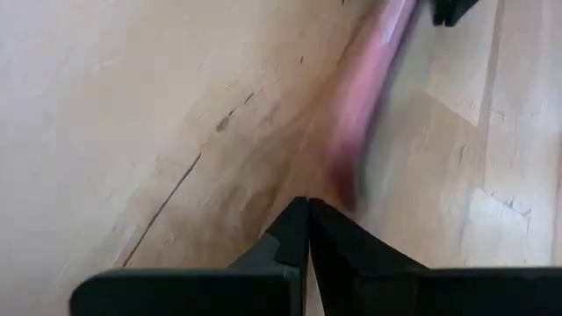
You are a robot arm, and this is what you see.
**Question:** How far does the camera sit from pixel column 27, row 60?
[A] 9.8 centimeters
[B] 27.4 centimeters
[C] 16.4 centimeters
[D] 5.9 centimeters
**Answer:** A

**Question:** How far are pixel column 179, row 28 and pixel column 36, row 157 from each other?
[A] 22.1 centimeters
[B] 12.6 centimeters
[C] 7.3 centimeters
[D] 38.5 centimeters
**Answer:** C

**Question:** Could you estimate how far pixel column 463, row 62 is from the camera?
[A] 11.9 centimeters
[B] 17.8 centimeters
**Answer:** B

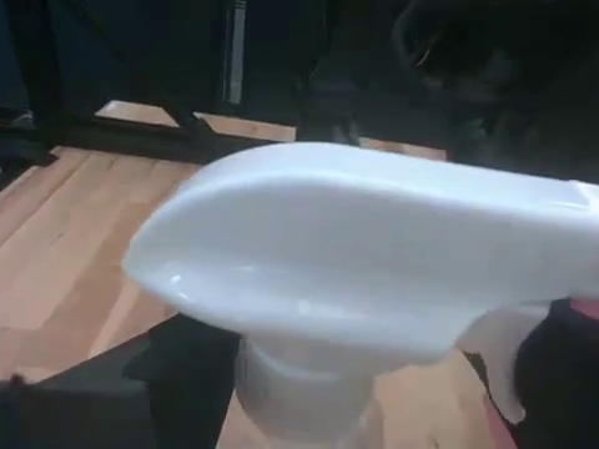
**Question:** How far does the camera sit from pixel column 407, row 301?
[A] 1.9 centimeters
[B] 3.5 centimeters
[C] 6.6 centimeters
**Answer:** C

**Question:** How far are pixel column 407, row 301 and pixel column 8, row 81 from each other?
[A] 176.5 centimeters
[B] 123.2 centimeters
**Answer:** A

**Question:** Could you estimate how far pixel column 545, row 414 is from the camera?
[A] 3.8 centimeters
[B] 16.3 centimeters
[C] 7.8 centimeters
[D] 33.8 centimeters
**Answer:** C

